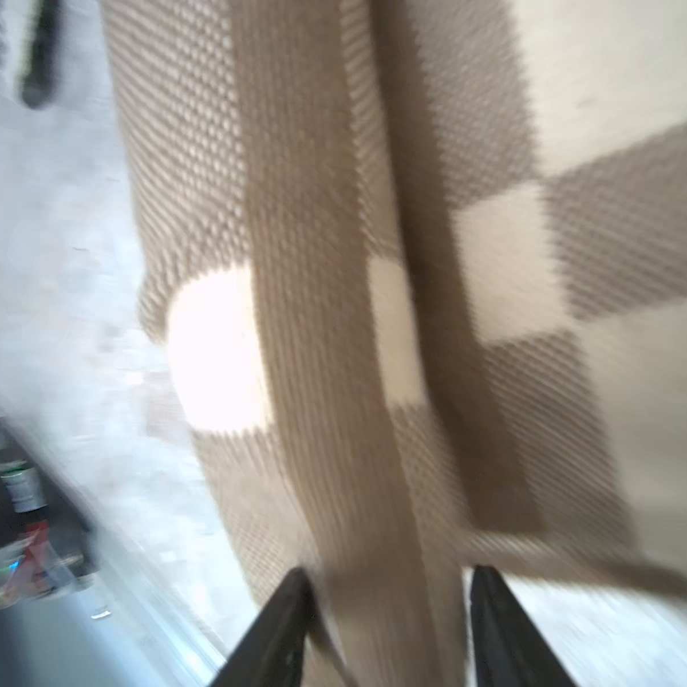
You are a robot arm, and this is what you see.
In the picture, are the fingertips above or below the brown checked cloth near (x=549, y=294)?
below
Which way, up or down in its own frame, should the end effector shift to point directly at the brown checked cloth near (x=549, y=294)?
up
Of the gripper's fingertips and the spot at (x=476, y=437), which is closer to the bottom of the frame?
the gripper's fingertips
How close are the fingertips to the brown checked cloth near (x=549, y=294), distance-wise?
7.7 cm
